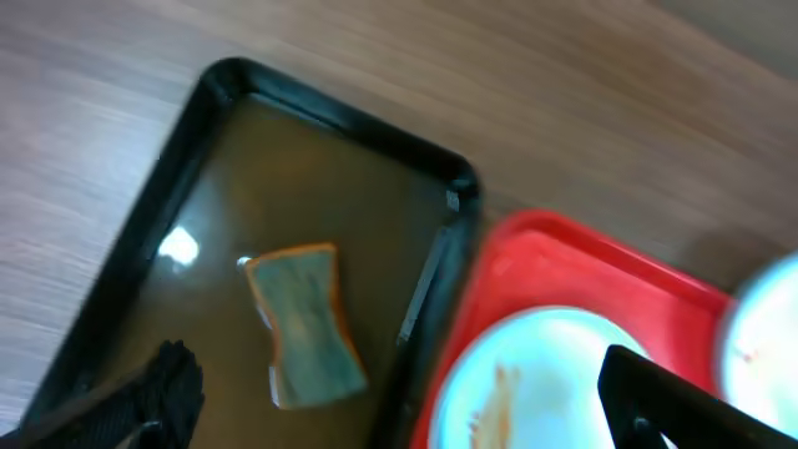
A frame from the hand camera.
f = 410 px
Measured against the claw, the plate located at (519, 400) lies right.
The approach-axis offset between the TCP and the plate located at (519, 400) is 13.6 centimetres.
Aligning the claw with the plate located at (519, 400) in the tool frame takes 8.7 centimetres right and 17.1 centimetres down.
